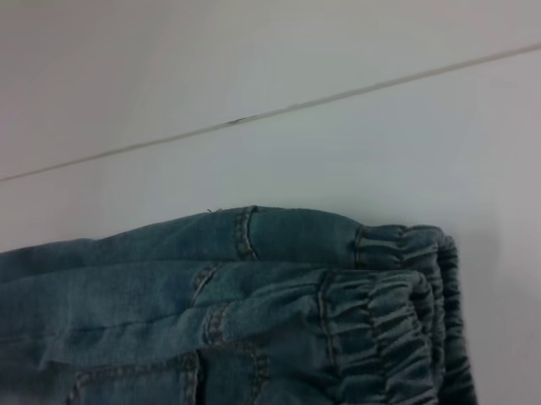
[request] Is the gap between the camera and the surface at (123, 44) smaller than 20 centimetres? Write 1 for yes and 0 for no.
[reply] 0
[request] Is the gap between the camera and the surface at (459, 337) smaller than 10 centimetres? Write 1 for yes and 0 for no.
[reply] 0
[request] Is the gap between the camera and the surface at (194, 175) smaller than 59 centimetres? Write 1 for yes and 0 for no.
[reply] 1
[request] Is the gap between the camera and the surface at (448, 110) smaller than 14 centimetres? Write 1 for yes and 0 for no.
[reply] 0
